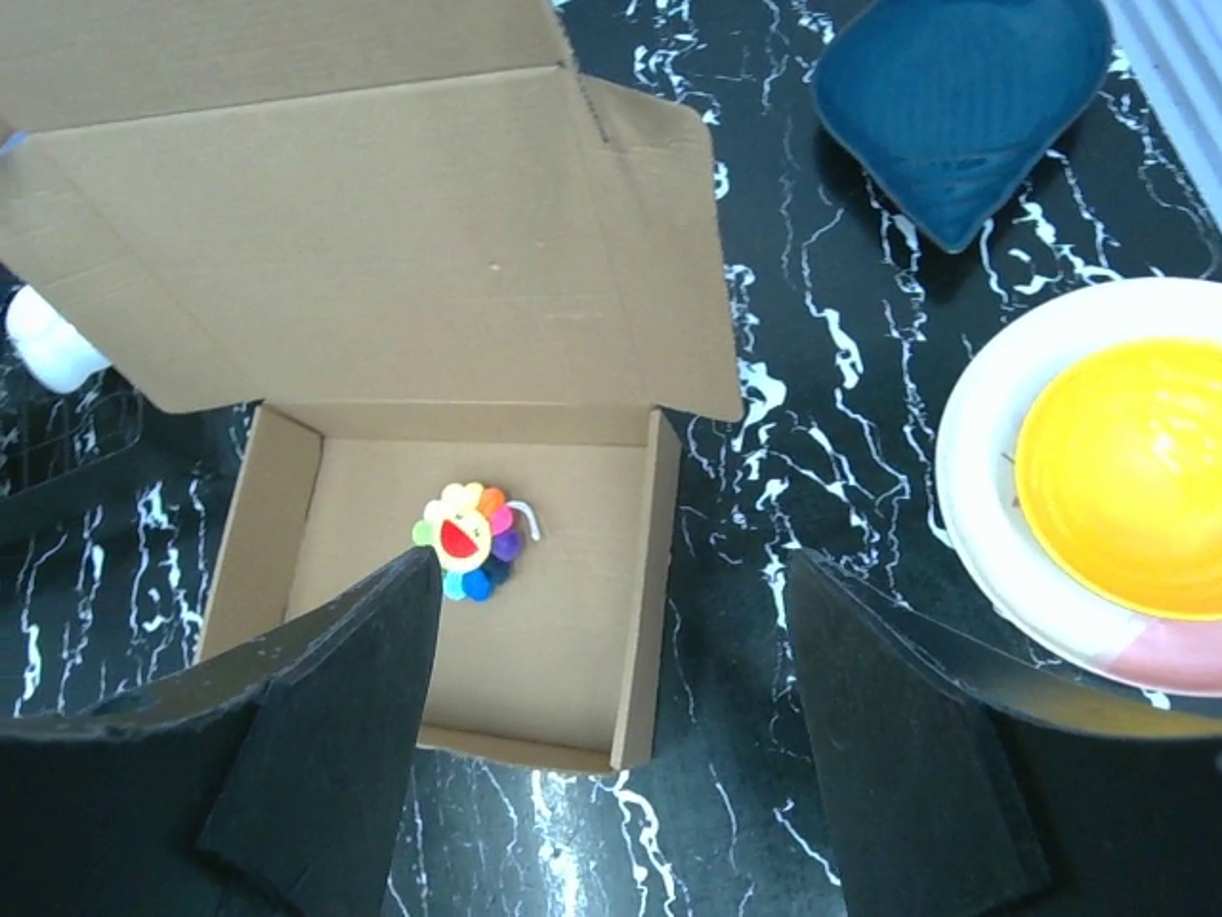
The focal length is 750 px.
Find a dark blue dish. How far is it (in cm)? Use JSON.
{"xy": [948, 94], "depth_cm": 44.9}
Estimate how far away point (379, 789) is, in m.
0.109
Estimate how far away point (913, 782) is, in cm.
8.4
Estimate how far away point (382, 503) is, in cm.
49.4
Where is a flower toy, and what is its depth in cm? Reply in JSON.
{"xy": [472, 535], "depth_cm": 44.6}
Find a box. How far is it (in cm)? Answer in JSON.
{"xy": [371, 218], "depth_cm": 32.7}
